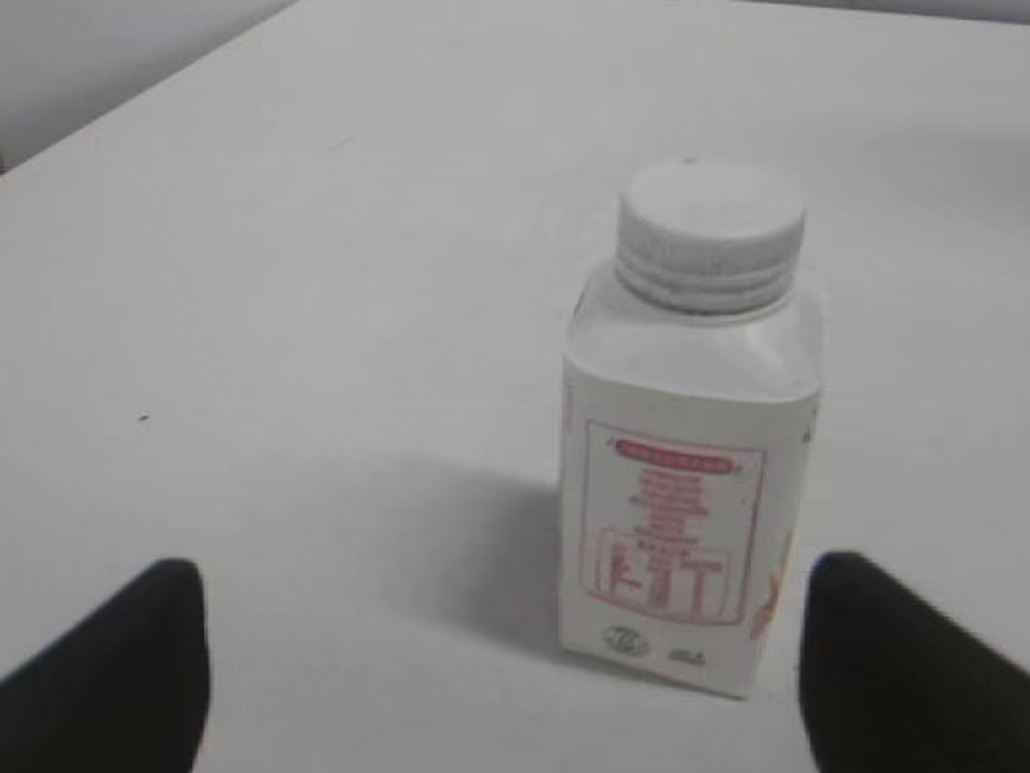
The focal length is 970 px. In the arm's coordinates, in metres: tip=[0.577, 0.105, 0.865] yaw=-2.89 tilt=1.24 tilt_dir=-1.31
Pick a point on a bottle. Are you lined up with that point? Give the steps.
Bottle: at (692, 371)
Spot straight below the gripper: below the image
Offset right in the image ~ 0.037 m
Offset up in the image ~ 0.070 m
Image right, in the arm's axes = (cos(yaw), sin(yaw)) = (cos(-2.89), sin(-2.89)) = (-0.969, -0.249)
Image up, in the arm's axes = (-sin(yaw), cos(yaw)) = (0.249, -0.969)
Move = offset right * image right + offset up * image up = 0.037 * (-0.969, -0.249) + 0.070 * (0.249, -0.969) = (-0.018, -0.077) m
Goal = tip + move = (0.577, 0.105) + (-0.018, -0.077) = (0.559, 0.028) m
Length of the move = sqrt((-0.018)**2 + (-0.077)**2) = 0.079 m
Lined up (within 0.02 m)? 0.079 >= 0.02, so no
